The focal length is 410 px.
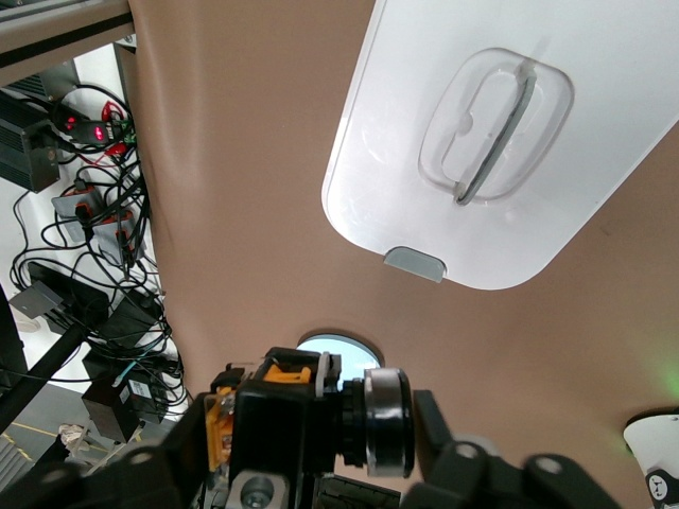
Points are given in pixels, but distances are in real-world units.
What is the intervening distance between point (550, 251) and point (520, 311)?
0.917 feet

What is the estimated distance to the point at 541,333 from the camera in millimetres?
665

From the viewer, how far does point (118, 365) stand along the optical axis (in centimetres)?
99.1

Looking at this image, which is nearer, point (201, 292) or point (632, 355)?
point (632, 355)

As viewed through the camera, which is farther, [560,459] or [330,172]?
[330,172]

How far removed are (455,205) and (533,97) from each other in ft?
0.360

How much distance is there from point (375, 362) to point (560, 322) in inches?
13.00

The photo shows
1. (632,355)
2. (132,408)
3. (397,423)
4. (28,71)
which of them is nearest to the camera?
(397,423)

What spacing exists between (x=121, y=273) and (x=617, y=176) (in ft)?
2.729

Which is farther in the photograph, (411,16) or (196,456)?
(411,16)

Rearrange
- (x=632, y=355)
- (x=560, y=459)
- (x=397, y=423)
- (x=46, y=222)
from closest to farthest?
(x=560, y=459) < (x=397, y=423) < (x=632, y=355) < (x=46, y=222)

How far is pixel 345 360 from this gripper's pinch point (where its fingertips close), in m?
0.651

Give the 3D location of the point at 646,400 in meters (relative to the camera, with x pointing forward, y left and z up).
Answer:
(0.711, -0.533, -0.253)

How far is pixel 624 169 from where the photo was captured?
1.081 feet

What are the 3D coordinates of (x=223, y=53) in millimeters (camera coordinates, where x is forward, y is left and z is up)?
(485, 141, 241)

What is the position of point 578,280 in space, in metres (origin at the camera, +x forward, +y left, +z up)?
(0.584, -0.340, -0.035)

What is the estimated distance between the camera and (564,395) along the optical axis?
74.7 cm

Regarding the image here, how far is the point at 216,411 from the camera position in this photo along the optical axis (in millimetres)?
137

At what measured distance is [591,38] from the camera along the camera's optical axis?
276 mm

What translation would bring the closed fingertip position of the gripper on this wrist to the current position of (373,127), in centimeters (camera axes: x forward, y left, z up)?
(18.5, -3.8, 16.9)

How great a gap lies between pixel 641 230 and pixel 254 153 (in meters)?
0.517

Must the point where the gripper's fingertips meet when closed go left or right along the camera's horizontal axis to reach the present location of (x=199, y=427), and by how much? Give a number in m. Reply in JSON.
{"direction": "left", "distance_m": 0.035}

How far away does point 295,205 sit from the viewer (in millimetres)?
608

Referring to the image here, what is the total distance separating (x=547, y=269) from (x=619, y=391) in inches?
12.46

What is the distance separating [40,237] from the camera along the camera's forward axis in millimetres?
782

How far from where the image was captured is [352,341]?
775 mm

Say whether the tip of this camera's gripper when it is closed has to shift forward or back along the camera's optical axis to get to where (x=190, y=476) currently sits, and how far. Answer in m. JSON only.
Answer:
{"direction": "back", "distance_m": 0.040}
